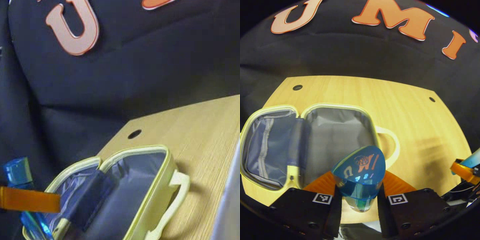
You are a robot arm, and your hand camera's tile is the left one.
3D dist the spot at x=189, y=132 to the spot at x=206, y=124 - 5cm
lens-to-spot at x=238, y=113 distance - 53cm
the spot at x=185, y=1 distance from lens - 52cm
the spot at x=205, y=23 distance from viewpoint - 53cm
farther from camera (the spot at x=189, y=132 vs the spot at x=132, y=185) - the spot at x=189, y=132
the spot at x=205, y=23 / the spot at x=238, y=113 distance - 29cm
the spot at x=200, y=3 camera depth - 50cm
